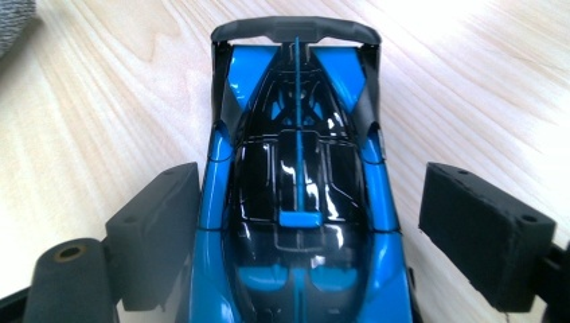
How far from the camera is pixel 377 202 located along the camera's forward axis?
0.082 meters

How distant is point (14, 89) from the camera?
5.70 inches

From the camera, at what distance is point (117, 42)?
0.533 ft

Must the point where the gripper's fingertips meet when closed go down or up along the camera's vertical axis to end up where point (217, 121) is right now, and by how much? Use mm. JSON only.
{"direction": "up", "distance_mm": 20}

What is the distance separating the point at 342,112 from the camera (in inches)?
3.53

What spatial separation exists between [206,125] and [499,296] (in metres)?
0.120

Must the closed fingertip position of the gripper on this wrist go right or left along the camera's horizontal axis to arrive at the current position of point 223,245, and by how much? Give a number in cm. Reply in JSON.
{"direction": "left", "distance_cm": 2.8}

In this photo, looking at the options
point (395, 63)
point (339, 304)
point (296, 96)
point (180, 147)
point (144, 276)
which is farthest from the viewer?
point (395, 63)

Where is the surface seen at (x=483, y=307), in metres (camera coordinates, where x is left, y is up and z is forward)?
(-0.069, -0.051, 0.101)

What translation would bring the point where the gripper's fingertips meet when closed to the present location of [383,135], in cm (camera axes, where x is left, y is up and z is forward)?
(-3.7, 1.8, 2.3)

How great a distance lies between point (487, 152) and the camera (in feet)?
0.431

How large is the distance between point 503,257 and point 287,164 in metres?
0.055

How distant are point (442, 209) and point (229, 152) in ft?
0.219

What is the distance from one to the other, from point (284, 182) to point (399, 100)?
9.4 cm

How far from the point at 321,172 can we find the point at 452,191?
0.115 feet

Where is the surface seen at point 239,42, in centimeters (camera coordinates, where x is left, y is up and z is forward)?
(1.5, 4.0, 9.8)

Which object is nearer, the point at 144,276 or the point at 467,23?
the point at 144,276

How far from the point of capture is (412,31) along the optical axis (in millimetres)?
171

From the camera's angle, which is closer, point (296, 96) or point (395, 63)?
point (296, 96)

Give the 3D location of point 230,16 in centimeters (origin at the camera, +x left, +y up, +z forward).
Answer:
(3.2, 8.7, 17.5)

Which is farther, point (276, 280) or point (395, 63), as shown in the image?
point (395, 63)

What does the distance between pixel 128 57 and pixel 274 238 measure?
0.137 meters

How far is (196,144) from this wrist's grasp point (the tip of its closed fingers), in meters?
0.053

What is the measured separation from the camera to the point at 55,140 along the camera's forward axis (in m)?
0.131

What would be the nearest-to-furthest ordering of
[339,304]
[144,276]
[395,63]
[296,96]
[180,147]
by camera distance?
[144,276]
[339,304]
[296,96]
[180,147]
[395,63]

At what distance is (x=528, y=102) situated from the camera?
14.6 cm

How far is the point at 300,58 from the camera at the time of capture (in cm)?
10.5
